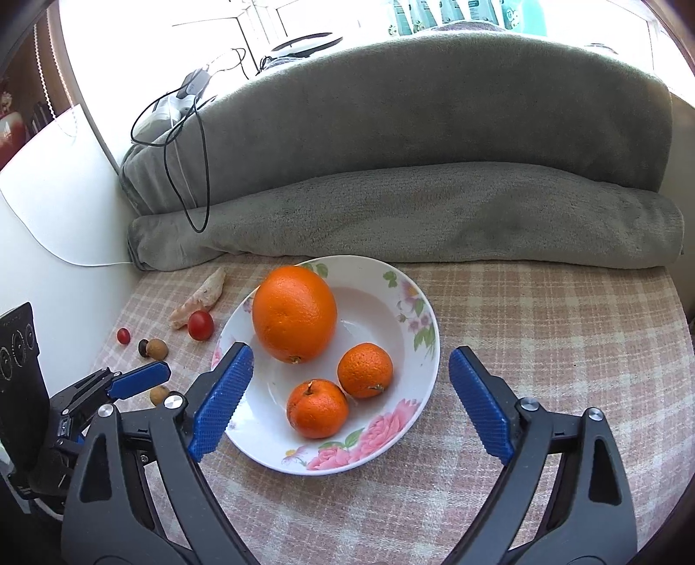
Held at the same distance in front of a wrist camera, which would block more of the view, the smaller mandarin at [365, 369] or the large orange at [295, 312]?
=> The large orange
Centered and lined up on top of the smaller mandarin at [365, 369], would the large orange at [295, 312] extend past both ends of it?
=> Yes
